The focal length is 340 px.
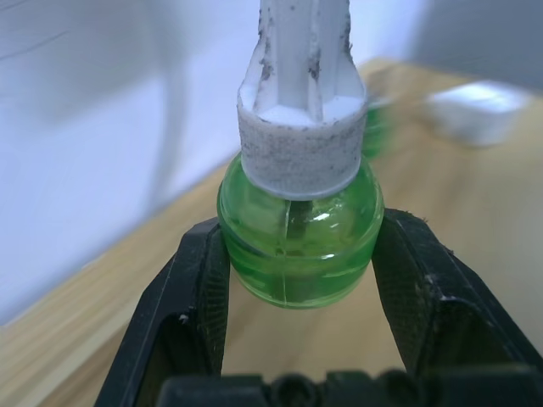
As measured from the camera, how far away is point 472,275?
0.215ft

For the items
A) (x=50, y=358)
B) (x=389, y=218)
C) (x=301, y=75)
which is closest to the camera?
(x=301, y=75)

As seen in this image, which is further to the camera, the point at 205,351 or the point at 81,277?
the point at 81,277

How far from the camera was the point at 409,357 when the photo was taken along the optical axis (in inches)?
2.77

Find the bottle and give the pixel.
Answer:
(297,247)

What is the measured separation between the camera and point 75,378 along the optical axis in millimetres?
179

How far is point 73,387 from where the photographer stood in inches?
6.93

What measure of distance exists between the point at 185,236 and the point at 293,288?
0.03 metres

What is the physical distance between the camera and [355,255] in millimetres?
78

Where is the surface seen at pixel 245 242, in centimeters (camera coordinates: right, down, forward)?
(-0.6, 0.9, 7.9)

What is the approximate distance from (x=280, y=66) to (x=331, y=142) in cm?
1.6

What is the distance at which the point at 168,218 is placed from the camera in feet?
0.85

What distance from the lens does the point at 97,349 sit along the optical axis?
0.19 metres

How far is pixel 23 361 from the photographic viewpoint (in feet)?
0.61

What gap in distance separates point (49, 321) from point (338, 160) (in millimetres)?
218

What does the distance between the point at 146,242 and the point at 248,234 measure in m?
0.19

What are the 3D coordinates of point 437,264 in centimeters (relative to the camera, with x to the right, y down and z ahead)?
(3.3, 1.2, 6.7)

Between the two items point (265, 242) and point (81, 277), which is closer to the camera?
point (265, 242)
